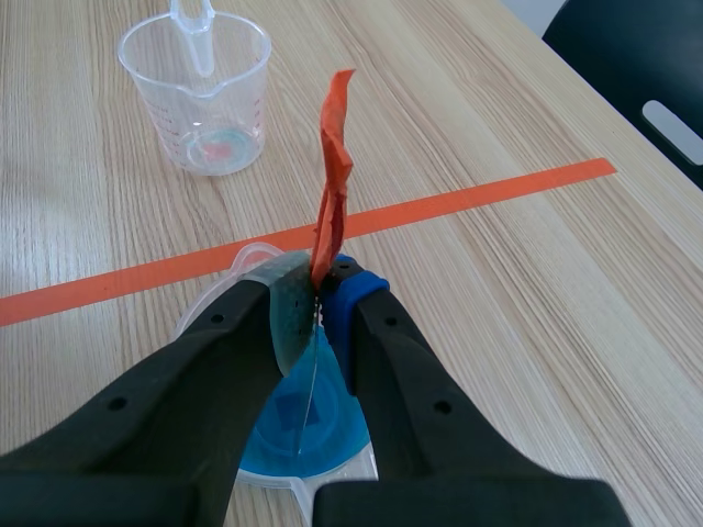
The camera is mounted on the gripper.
Q: distance camera the spot at pixel [187, 152]
Roughly is fine. Reply in plain English.
A: 0.31 m from the camera.
Q: How far is the spot at pixel [616, 82] from where the picture was taken? Roughly is fine. Reply in plain English.
A: Close to 0.53 m.
Q: Camera distance of the spot at pixel [23, 22]? Roughly is fine. Reply in plain English.
A: The camera is 0.43 m from the spot at pixel [23, 22].
Q: Which one's nearer, the spot at pixel [253, 212] or the spot at pixel [347, 355]? Reply in plain English.
A: That would be the spot at pixel [347, 355].
Q: How far away does the spot at pixel [355, 221] sit from the point where this was shot? Roughly is fine. Reply in plain English.
A: 0.32 m from the camera.
Q: For this image, is the spot at pixel [47, 248] less than 0.4 m away from the camera? Return a boolean.
A: True
Q: In three-dimensional space, how far apart are the spot at pixel [23, 22] and the spot at pixel [47, 248]? Roughly is fine. Reply in plain English.
A: Close to 0.30 m.
